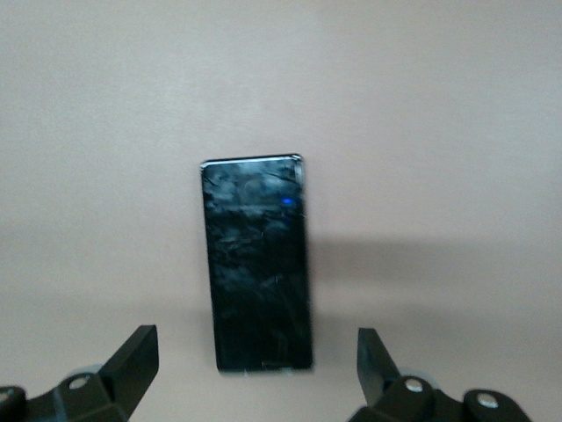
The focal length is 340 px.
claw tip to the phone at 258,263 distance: 7.1 cm
